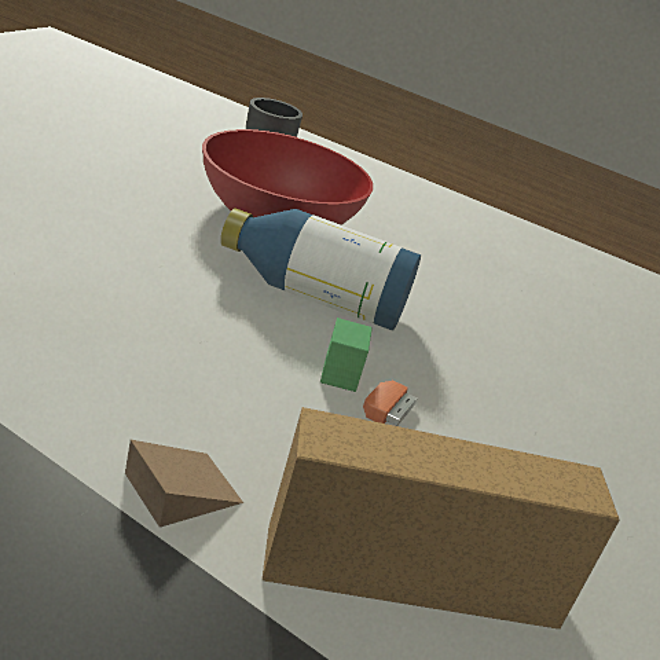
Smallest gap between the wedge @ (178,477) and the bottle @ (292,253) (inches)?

7.2 inches.

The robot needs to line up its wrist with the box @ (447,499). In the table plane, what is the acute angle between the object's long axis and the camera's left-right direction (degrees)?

2°.

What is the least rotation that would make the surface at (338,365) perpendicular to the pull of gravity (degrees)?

90°.

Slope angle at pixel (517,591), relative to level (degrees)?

90°.

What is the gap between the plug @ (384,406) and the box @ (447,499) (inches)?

4.1 inches.

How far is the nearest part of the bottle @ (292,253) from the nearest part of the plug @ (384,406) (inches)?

2.5 inches.

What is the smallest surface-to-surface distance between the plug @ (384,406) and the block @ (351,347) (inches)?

0.4 inches.

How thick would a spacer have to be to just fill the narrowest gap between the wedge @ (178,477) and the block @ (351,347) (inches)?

4.3 inches.

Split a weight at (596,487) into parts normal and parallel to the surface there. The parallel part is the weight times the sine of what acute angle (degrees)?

0°.

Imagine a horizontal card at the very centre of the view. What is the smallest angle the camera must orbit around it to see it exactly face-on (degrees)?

60°.

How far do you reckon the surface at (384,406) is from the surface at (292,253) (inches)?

5.7 inches.

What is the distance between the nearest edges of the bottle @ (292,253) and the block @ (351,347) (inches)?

1.6 inches.

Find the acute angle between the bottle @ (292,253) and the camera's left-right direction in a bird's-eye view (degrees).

18°.

